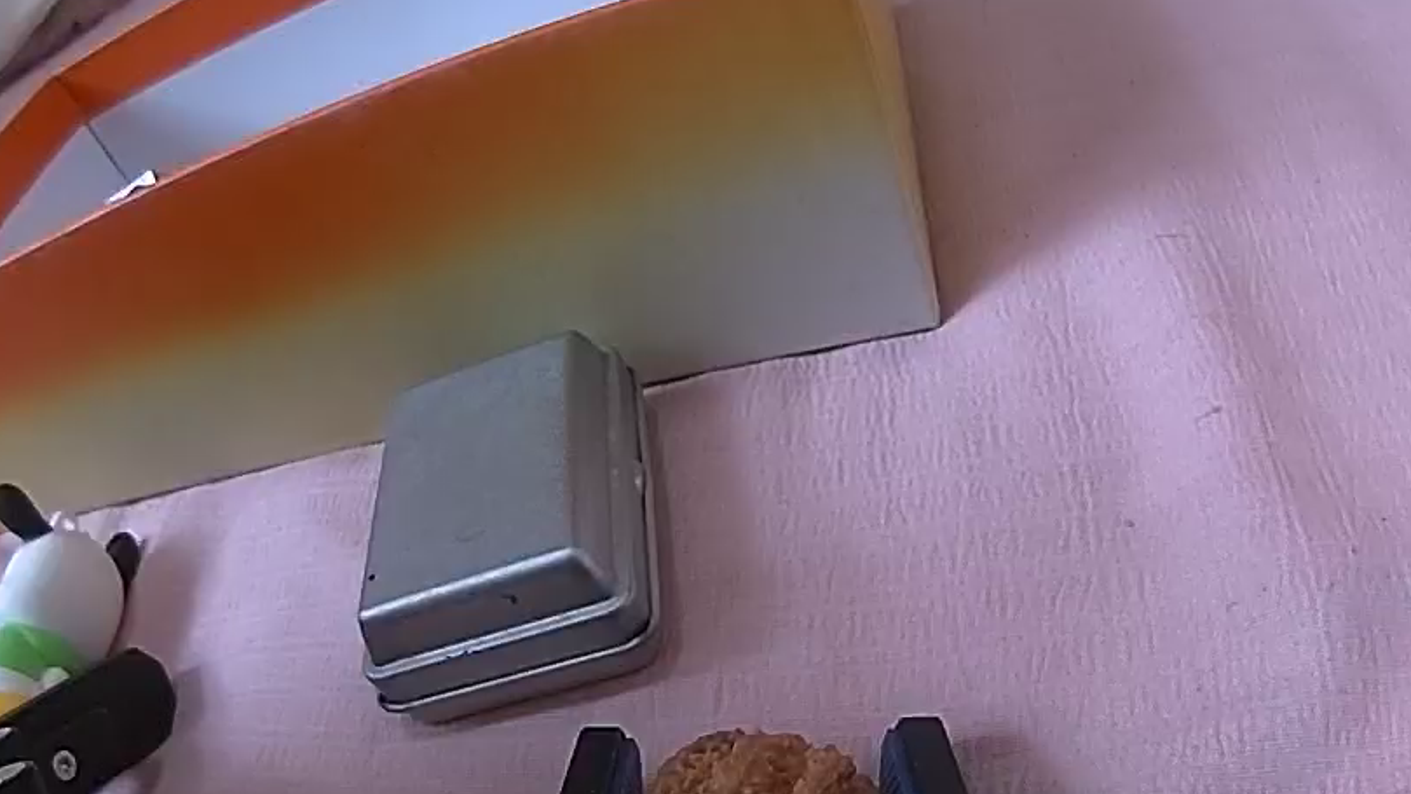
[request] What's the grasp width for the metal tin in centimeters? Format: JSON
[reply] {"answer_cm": 3.9}
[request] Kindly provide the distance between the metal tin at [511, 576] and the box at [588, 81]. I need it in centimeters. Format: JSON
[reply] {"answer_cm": 6.6}
